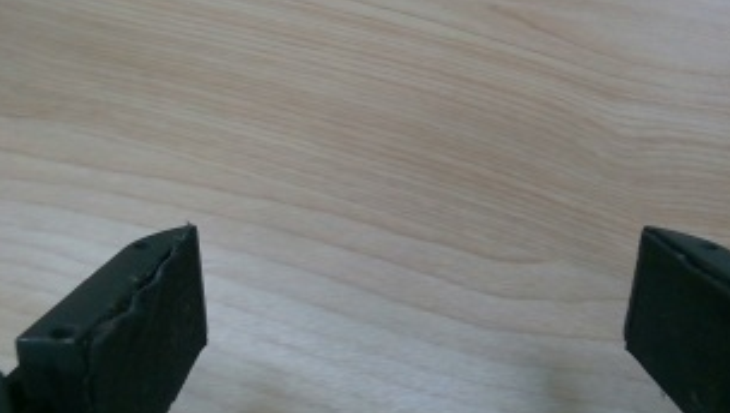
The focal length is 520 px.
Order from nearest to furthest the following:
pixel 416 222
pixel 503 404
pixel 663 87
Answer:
1. pixel 503 404
2. pixel 416 222
3. pixel 663 87

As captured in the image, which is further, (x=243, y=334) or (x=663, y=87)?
(x=663, y=87)

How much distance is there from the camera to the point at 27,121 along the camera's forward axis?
16.6 cm

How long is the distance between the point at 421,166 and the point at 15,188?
0.386ft

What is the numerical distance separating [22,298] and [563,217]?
142 millimetres

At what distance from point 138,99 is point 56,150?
0.094ft

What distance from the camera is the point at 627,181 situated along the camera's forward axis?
0.14 m

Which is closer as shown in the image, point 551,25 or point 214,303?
point 214,303

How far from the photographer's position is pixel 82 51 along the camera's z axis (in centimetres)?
18.2

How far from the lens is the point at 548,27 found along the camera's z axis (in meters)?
0.18

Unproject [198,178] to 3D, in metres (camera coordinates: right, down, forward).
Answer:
(-0.048, -0.008, 0.151)

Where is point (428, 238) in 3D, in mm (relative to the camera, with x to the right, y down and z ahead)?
(17, 9, 137)

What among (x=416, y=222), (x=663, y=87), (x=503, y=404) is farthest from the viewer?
(x=663, y=87)

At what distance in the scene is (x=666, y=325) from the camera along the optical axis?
0.272 ft

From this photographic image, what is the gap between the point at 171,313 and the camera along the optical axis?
0.08 metres

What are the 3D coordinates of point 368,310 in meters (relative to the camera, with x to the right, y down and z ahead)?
(0.001, 0.026, 0.127)

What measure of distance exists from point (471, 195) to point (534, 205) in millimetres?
17

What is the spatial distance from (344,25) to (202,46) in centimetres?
4.9

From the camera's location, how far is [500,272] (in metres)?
0.13

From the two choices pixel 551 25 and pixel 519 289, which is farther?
pixel 551 25

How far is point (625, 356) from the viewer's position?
11.9 centimetres

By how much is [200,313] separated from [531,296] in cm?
7.8

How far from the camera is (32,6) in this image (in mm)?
197
